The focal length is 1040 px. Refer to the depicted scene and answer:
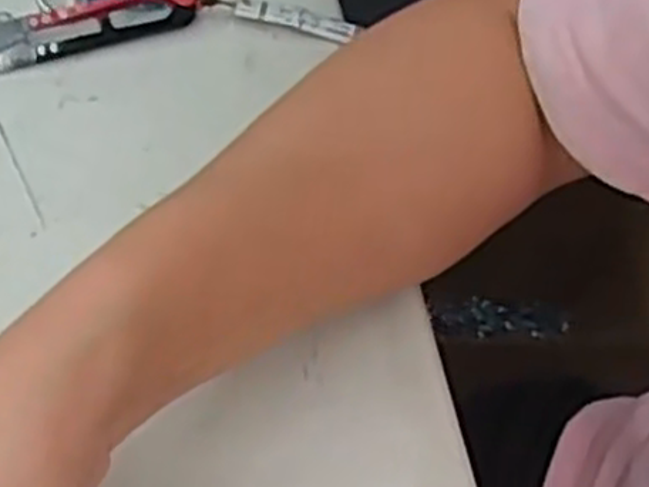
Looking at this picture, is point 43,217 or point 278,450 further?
point 43,217

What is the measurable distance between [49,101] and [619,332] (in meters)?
0.644

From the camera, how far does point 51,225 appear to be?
36.9cm

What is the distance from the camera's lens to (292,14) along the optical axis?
0.432 metres

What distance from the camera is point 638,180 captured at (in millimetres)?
357

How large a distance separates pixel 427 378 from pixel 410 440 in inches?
0.90

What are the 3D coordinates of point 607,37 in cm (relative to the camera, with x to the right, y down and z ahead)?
(8.5, -6.2, 32.5)

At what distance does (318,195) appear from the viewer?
31.0 centimetres

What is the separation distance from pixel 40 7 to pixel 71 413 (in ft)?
0.772

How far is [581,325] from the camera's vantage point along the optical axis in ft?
3.012

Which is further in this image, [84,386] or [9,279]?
[9,279]

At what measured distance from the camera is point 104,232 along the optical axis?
0.372m

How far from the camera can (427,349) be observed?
0.349m

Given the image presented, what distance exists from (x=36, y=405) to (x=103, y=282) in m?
0.039

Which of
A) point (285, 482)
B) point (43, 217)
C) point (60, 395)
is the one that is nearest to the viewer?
point (60, 395)

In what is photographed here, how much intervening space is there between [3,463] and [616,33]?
0.713 ft

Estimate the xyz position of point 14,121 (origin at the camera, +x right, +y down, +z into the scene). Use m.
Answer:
(-0.120, -0.047, 0.395)

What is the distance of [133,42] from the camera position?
421mm

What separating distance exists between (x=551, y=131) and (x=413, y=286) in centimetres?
6.9

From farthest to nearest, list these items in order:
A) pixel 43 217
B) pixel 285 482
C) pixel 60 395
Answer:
pixel 43 217, pixel 285 482, pixel 60 395

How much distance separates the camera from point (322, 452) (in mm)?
329

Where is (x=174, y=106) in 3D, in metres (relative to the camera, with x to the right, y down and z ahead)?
(-0.059, -0.054, 0.407)
